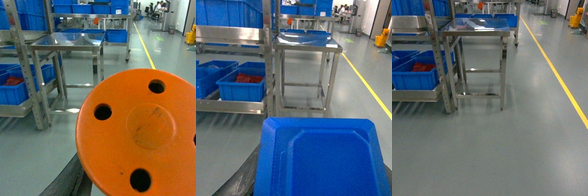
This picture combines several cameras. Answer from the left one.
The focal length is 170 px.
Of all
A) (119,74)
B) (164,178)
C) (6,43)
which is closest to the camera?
(164,178)

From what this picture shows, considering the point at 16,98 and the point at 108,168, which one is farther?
the point at 16,98

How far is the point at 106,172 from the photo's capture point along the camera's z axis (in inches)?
2.68

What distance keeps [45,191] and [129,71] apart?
0.211ft

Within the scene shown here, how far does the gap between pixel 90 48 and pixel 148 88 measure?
1.265 m

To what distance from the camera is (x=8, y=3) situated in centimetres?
115.0

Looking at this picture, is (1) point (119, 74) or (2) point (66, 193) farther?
(1) point (119, 74)

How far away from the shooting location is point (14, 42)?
1260mm

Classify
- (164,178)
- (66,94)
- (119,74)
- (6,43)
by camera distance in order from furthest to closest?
(66,94), (6,43), (119,74), (164,178)

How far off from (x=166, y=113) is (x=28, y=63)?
143.5 centimetres

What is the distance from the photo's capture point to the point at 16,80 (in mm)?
1728

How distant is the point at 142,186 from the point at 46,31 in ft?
6.447

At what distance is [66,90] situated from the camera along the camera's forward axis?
2.178 metres

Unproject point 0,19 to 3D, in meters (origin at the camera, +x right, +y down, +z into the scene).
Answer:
(-0.668, -0.539, 1.258)

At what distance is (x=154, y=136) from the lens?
75 millimetres

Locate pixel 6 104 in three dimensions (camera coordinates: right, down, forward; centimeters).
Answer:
(-72.1, 5.0, 142.4)

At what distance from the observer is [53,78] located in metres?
2.209

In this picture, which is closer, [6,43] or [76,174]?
[76,174]

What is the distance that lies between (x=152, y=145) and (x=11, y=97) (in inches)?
58.76

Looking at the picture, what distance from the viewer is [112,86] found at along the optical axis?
0.085 m

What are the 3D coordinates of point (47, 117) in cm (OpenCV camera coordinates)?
(-47.0, 18.6, 167.4)

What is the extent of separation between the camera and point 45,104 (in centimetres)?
160.3

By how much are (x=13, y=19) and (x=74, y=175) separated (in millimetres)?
1355
